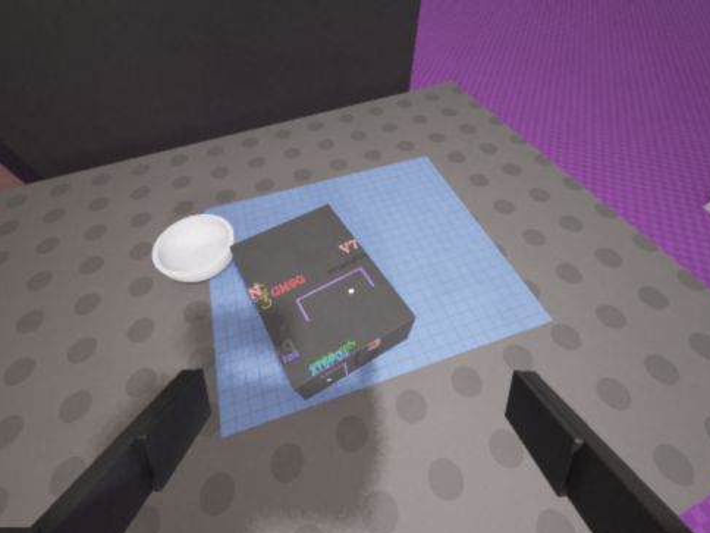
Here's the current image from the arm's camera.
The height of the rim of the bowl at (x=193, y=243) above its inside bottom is 0.027 m.
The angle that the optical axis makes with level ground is 55°.
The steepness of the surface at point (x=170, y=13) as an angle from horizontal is 90°.
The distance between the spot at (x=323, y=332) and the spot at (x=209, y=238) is 0.203 m.
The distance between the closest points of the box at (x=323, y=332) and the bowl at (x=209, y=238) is 0.012 m.
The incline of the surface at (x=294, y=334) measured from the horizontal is 0°.
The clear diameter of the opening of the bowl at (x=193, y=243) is 0.073 m.
